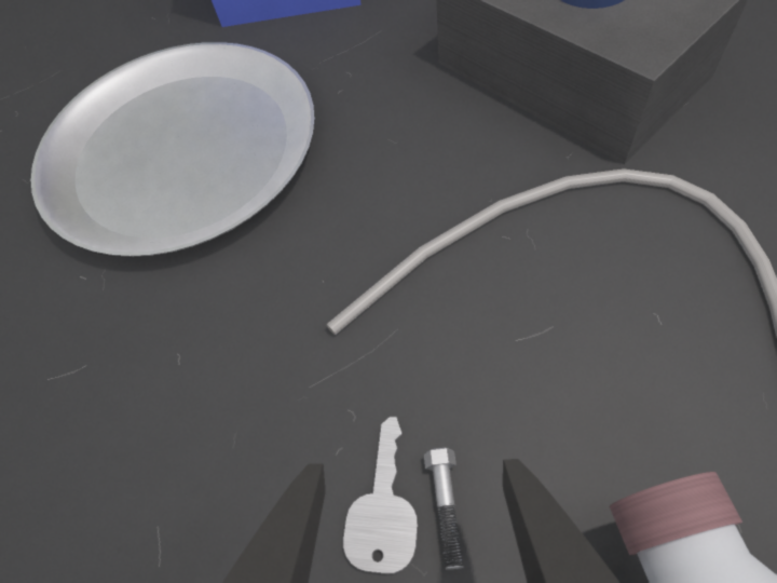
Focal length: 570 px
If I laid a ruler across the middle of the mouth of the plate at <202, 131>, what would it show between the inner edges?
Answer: About 14.0 centimetres
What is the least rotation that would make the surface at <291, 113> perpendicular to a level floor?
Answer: About 65 degrees
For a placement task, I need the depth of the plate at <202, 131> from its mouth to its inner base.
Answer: About 1.0 centimetres
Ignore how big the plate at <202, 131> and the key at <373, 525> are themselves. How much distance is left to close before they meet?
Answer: About 10.9 centimetres
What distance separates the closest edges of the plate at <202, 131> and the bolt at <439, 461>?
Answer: About 12.8 centimetres
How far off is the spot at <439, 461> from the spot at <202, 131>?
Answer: About 21.0 centimetres
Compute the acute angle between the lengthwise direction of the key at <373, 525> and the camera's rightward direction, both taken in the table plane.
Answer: About 84 degrees
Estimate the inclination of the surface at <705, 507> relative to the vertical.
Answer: About 79 degrees
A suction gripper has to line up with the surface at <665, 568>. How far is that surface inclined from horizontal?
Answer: About 55 degrees
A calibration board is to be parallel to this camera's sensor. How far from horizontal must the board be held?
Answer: About 31 degrees
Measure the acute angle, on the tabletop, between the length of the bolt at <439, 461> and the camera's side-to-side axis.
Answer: About 85 degrees
